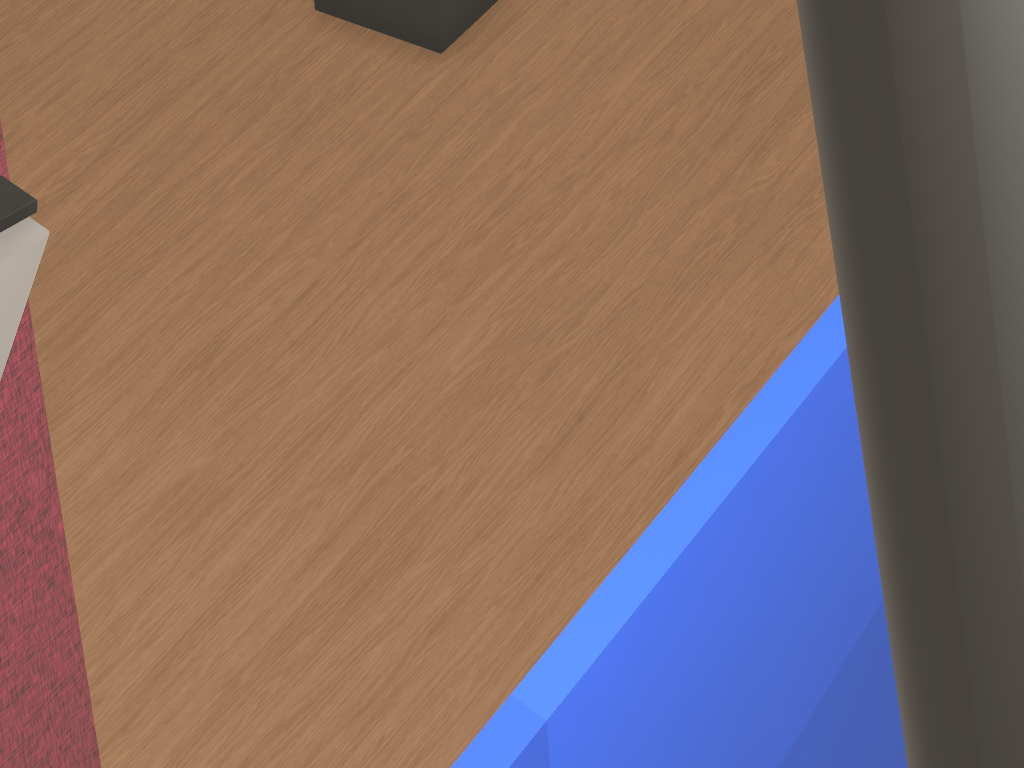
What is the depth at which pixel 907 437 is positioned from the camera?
2.635 ft

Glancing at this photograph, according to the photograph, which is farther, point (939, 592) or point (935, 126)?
point (939, 592)

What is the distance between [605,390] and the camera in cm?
295.1

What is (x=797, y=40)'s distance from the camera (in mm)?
3378

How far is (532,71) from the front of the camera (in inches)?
131.58

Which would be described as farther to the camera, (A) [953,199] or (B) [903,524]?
(B) [903,524]

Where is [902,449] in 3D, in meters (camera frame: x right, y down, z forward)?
(0.102, 0.017, 0.807)

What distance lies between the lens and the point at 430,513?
282.8 centimetres

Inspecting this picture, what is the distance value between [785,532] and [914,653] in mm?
566

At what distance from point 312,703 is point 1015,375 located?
192.1 centimetres

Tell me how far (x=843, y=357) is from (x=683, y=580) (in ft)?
0.49

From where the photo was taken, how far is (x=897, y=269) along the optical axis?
76.7cm

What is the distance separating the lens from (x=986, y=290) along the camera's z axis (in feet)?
2.49

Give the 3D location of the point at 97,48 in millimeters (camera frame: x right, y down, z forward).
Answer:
(-456, -369, 3386)

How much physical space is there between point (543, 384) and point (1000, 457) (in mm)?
2168

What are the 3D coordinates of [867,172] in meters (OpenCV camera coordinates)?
(0.087, -0.052, 0.753)

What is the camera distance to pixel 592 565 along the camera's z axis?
2.77 metres

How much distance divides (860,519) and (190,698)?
1243 mm

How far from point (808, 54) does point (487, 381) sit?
2.21m

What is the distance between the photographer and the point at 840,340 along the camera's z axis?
4.634ft

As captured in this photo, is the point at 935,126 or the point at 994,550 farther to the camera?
the point at 994,550
